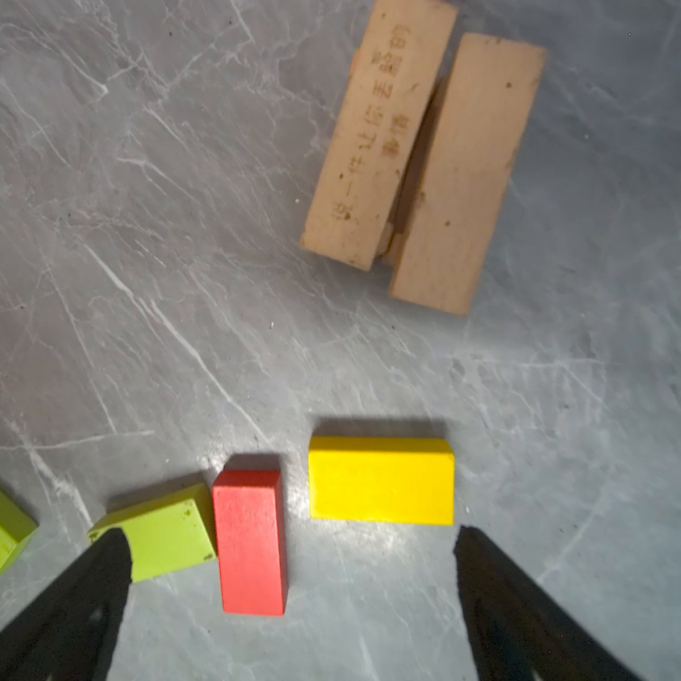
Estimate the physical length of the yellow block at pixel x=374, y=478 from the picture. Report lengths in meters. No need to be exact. 0.06 metres.
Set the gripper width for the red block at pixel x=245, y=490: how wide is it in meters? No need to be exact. 0.03 metres.
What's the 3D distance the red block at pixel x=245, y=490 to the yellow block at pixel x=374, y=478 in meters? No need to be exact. 0.06 metres.
